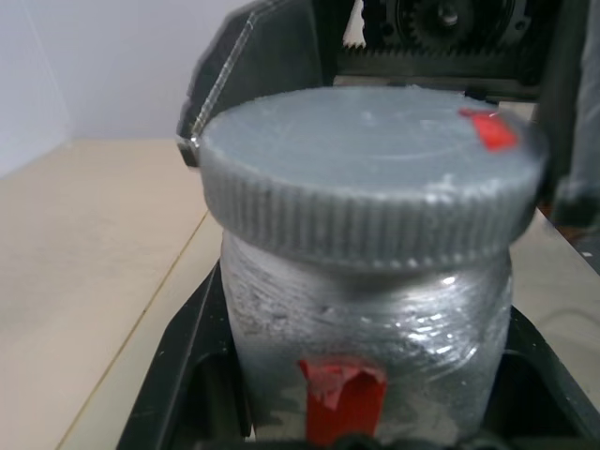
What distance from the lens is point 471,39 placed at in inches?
3.57

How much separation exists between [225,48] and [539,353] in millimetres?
71

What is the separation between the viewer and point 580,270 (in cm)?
30.0

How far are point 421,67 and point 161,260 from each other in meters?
0.309

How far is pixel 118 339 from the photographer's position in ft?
0.903

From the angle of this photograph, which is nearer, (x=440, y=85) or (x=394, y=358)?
(x=394, y=358)

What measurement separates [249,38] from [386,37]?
5.2 centimetres

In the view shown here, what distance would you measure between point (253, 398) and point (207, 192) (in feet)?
0.117

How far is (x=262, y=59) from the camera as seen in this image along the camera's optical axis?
67 mm

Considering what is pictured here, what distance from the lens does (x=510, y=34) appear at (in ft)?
0.279

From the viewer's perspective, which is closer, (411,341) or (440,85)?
(411,341)

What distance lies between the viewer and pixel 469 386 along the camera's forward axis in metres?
0.057

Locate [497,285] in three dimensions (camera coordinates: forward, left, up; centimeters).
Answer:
(5.6, -3.0, -0.9)

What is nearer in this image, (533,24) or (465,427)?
(465,427)

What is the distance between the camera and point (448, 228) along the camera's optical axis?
0.049 meters

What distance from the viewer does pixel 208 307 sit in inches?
2.64

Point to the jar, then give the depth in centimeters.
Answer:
[370,348], 5.3 centimeters

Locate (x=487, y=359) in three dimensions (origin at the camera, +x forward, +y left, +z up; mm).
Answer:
(57, -29, -21)
